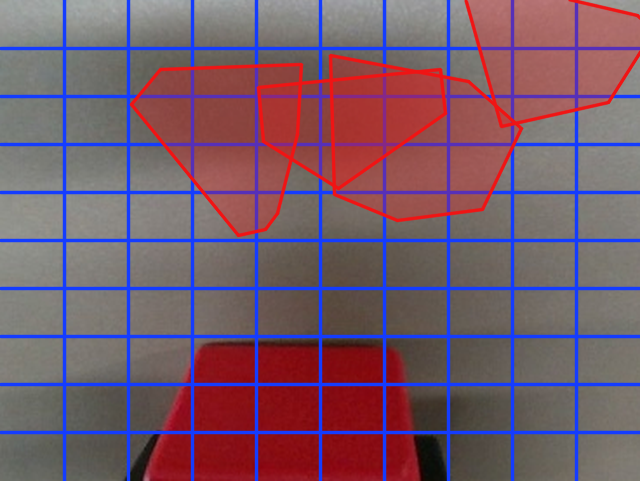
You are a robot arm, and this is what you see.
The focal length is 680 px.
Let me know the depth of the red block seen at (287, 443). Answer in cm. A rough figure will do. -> 13 cm
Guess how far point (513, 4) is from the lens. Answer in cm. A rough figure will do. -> 14 cm
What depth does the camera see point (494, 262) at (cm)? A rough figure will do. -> 15 cm
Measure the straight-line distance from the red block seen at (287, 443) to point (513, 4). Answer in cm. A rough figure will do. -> 10 cm
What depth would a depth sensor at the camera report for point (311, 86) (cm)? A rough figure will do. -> 14 cm
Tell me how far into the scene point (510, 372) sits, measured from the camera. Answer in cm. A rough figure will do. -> 16 cm
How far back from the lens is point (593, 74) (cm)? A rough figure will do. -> 14 cm
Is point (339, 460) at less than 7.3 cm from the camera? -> nope
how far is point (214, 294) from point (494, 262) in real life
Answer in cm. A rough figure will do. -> 6 cm
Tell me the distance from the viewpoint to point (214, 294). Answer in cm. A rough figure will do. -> 16 cm
